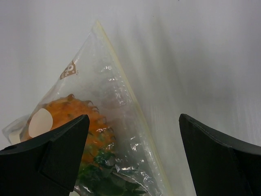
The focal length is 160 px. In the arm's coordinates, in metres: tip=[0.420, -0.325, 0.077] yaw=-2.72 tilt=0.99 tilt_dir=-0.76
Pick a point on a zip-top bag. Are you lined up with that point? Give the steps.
Zip-top bag: at (107, 87)
Where the gripper would land if lowered vertically: (155, 114)
Error right in the picture ≈ -0.076 m
Error up in the picture ≈ 0.036 m
Picture right, in the arm's axes = (cos(yaw), sin(yaw)) = (cos(-2.72), sin(-2.72)) = (-0.912, -0.409)
Picture up, in the arm's axes = (-sin(yaw), cos(yaw)) = (0.409, -0.912)
Move = error right × picture right + error up × picture up = -0.076 × (-0.912, -0.409) + 0.036 × (0.409, -0.912) = (0.084, -0.002) m
New position = tip + move = (0.420, -0.325) + (0.084, -0.002) = (0.504, -0.327) m
Distance to move = √(0.084² + (-0.002)²) = 0.084 m
Lined up (within 0.02 m)? 0.084 ≥ 0.02, so no
